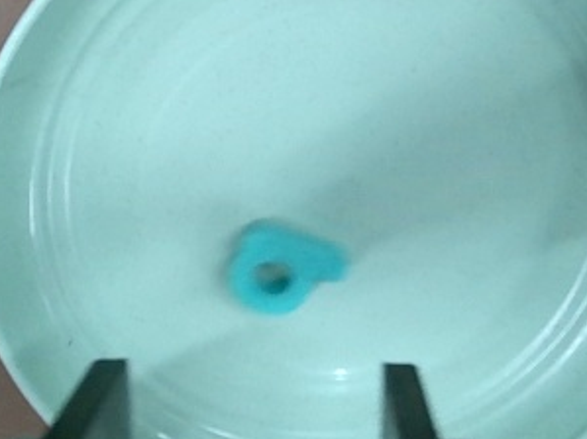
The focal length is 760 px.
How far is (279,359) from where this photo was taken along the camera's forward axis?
9.49 inches

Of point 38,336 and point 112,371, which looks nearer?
point 112,371

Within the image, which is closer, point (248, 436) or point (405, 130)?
point (405, 130)

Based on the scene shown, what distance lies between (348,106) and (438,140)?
0.092 ft

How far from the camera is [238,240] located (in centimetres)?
22.5

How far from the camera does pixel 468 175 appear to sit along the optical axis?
8.67 inches

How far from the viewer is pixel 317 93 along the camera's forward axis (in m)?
0.209

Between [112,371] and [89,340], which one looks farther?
[89,340]

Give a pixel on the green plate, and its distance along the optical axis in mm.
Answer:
[580,46], 200 mm

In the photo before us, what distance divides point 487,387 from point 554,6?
12.0 centimetres

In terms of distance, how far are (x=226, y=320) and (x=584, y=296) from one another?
0.355 ft

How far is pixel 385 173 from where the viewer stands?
0.219 m

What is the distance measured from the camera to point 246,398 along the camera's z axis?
24.5 cm

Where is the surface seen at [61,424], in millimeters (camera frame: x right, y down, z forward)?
(-40, 35, 136)

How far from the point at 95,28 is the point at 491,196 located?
12.1 cm

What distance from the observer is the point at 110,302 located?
0.228 meters

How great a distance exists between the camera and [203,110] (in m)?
0.209

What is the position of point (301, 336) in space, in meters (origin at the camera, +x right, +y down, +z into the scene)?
(0.003, 0.035, 0.238)
